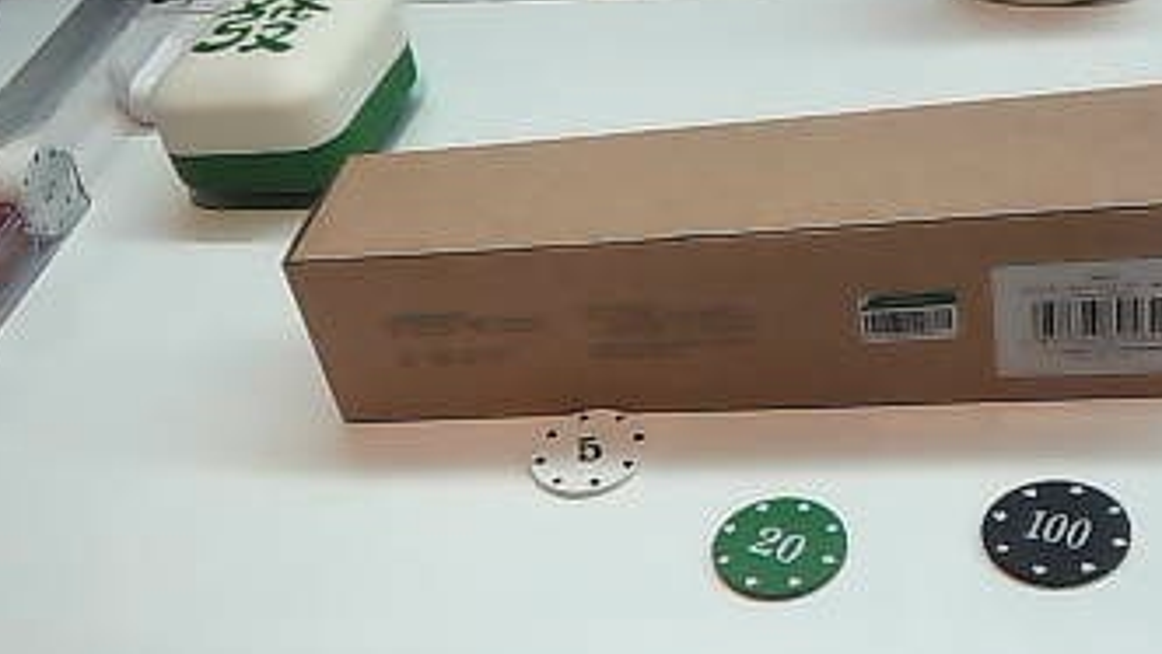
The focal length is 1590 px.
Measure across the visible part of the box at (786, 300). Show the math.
Actual size ≈ 8.9 cm
Edge pixels: (776, 121), (792, 404)
Size in the image = √((792 - 776)² + (404 - 121)²) = 283 px
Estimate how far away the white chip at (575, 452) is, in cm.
52.5
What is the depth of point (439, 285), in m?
0.50
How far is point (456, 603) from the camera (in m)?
0.47
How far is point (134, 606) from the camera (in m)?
0.50
